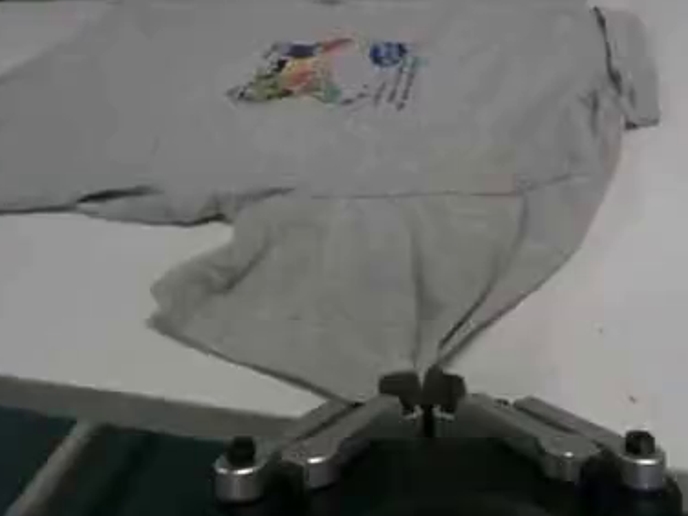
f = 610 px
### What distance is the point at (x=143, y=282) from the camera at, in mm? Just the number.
312

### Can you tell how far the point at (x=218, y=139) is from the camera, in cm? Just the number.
41.6

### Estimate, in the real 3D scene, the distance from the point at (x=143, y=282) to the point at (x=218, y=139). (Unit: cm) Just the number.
13.9

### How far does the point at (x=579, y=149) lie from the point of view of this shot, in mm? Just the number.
355

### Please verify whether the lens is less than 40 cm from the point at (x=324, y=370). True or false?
True

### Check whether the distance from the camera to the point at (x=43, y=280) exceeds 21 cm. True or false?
True

